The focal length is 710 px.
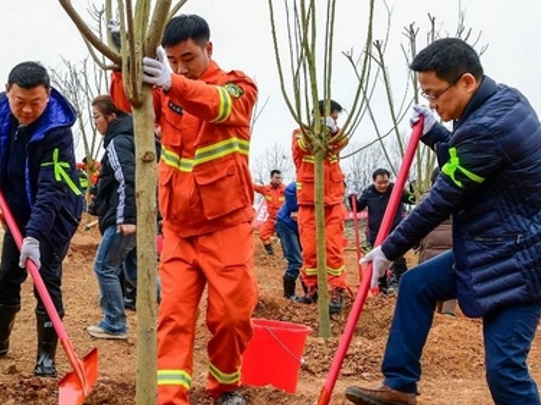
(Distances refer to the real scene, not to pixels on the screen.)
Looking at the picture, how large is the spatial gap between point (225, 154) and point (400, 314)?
1.01 metres

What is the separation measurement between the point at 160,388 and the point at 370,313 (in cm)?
460

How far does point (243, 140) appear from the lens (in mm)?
3307

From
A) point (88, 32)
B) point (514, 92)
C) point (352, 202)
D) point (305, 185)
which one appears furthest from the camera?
point (352, 202)

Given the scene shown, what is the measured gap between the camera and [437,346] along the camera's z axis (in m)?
5.73

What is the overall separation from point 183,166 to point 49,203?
102 centimetres

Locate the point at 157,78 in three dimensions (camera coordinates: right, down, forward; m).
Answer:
(-0.39, -0.43, 2.45)

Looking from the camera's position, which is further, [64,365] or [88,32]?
[64,365]

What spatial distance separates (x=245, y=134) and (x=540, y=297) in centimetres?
141

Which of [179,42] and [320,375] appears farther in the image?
[320,375]

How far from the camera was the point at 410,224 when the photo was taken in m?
2.83

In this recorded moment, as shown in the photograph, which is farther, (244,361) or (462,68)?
(244,361)

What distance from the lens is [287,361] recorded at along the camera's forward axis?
152 inches

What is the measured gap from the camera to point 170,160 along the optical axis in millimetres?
3271

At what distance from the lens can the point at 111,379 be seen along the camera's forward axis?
384 centimetres

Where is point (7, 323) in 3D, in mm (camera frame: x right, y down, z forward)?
(-1593, 738, 4188)

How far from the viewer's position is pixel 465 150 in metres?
2.66

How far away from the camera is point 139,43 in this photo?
2.39 metres

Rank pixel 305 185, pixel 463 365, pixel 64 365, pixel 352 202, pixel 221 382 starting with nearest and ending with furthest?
pixel 221 382 < pixel 64 365 < pixel 463 365 < pixel 305 185 < pixel 352 202

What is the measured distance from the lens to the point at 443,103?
283 cm

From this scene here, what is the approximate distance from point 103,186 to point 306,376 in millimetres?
2167

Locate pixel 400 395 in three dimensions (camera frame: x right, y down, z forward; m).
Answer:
(0.52, 0.79, 2.98)

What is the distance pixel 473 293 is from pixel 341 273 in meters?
4.70
